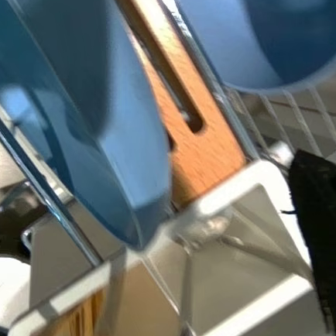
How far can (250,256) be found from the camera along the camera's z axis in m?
0.297

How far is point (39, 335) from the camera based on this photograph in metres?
0.241

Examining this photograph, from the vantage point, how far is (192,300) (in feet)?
0.942

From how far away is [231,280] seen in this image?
0.947 ft

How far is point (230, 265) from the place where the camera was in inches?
11.72

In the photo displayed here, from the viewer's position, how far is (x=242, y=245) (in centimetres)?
30.6

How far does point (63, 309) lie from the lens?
0.804 ft

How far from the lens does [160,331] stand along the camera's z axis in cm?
28.2

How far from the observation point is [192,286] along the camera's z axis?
296 millimetres
